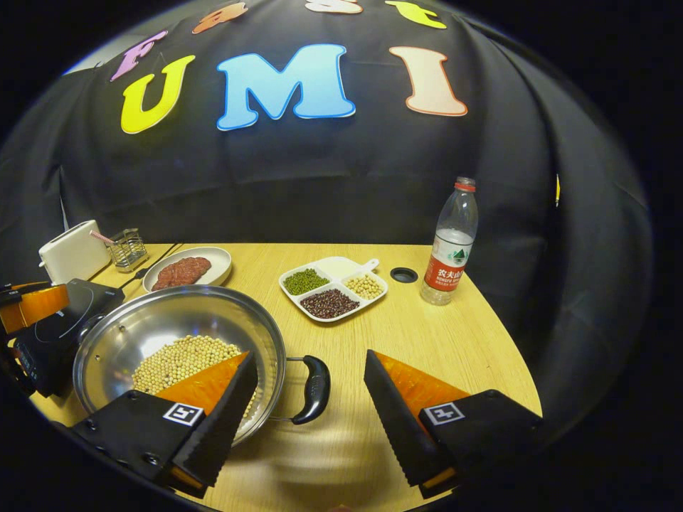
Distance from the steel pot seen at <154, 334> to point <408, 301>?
Point <408, 301> and the steel pot seen at <154, 334> sit about 41.4 cm from each other.
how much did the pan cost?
Can't tell from the photo.
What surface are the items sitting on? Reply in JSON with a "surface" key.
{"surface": "light wood-look table"}
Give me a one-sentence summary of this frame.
A gripper's two jaws reach over a table holding a metal pan of pale beans, a divided dish of beans, a plate of reddish food and a plastic bottle, with colourful letters on a dark curtain behind.
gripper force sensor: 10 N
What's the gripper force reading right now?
10 N
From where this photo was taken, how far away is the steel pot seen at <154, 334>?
The z-distance from the camera to the steel pot seen at <154, 334> is 22.7 cm.
